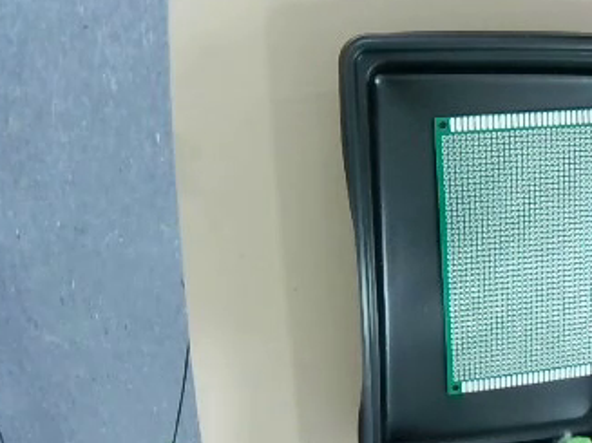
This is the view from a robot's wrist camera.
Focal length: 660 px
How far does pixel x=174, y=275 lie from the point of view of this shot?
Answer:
1.174 metres
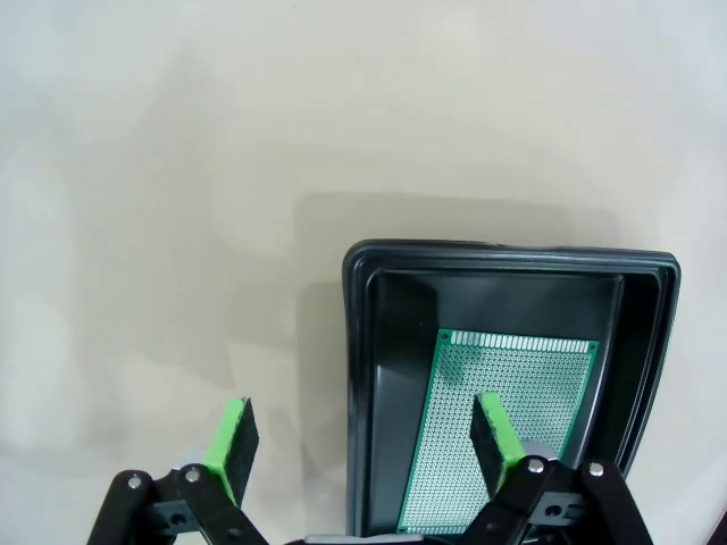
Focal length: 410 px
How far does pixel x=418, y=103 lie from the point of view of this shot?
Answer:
0.149 metres
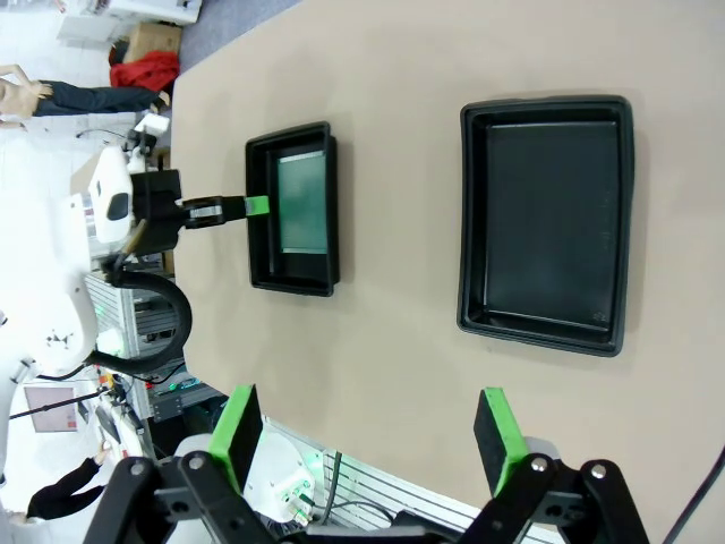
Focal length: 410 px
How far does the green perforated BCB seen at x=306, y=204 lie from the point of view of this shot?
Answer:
0.477 metres
